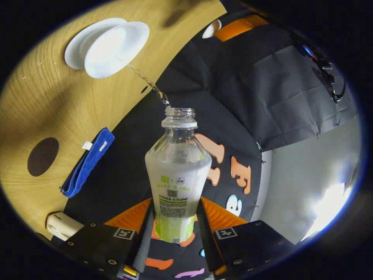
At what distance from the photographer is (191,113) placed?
0.10 metres

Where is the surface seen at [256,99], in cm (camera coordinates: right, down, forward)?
(53.5, -34.9, 78.9)

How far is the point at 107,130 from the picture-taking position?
1.275ft

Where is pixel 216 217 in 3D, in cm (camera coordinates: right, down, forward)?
(2.9, 7.7, 8.8)

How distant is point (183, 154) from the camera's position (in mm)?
88

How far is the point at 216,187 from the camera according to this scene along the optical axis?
2.154ft

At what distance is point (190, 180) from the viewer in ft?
0.28

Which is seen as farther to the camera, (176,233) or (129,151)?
(129,151)

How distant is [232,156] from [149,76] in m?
0.74

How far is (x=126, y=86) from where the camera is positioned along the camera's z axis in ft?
0.99

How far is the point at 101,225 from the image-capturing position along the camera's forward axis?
0.05 m

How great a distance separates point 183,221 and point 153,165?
8.4cm

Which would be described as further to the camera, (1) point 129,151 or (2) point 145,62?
(1) point 129,151

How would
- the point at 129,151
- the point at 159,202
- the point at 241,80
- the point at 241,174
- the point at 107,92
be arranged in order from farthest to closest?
the point at 241,174, the point at 241,80, the point at 129,151, the point at 107,92, the point at 159,202

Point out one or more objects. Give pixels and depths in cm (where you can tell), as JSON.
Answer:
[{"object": "dark round coaster", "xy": [43, 156]}, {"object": "uncapped bottle", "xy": [178, 163], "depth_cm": 8.3}, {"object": "teacup", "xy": [116, 47]}]

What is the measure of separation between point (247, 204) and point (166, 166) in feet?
3.51

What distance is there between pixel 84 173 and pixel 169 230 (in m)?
0.37

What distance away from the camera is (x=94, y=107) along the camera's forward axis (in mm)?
214
